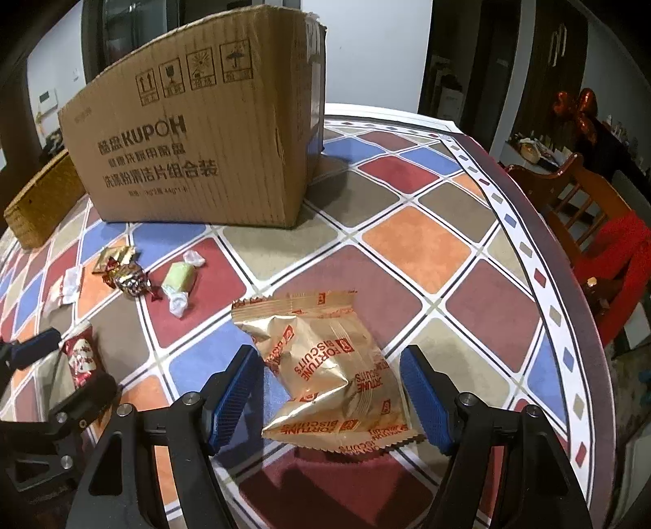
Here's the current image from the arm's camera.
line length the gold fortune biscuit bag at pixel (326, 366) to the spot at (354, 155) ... 25.6 cm
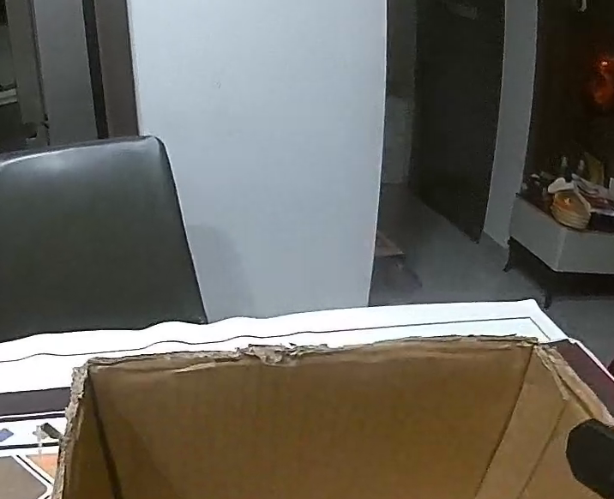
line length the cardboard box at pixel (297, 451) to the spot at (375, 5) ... 118.9 cm
